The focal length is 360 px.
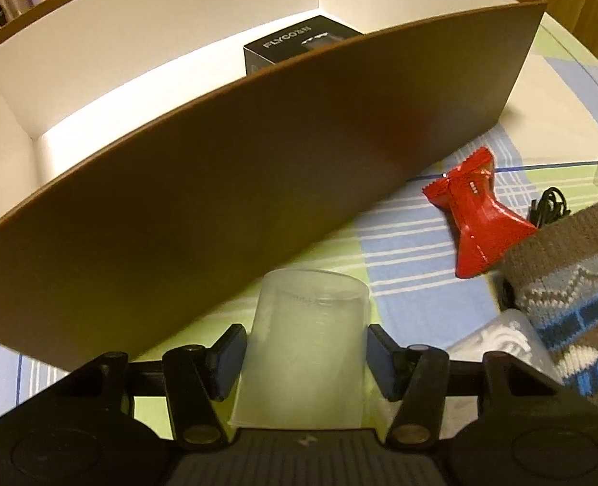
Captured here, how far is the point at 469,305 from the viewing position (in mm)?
178

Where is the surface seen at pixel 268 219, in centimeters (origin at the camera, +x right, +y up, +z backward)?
(-1.3, 1.0, -14.9)

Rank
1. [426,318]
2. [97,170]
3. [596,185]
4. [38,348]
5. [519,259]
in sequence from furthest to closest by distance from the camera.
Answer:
1. [596,185]
2. [426,318]
3. [519,259]
4. [38,348]
5. [97,170]

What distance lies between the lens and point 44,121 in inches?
9.91

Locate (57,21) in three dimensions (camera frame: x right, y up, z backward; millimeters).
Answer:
(-193, 176, -194)

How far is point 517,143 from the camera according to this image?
0.240 meters

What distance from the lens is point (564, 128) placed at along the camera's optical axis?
253 millimetres

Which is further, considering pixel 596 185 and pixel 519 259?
pixel 596 185

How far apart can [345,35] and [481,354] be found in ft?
0.755

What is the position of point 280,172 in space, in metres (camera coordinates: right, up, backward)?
(-0.007, 0.026, -0.129)

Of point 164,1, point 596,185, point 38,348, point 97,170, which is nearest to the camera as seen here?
point 97,170

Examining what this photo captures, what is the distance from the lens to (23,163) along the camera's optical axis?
0.212 m

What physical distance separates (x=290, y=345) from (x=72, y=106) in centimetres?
29.3

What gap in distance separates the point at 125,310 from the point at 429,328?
0.145m

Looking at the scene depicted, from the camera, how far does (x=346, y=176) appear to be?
16.2cm

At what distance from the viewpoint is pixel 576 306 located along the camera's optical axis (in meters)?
0.129

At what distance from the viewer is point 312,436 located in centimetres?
6.0

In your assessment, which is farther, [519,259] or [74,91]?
[74,91]

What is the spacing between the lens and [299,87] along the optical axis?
0.102m

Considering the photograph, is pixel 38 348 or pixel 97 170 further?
pixel 38 348

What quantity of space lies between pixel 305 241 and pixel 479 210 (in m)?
0.095

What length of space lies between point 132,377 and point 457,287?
6.55 inches
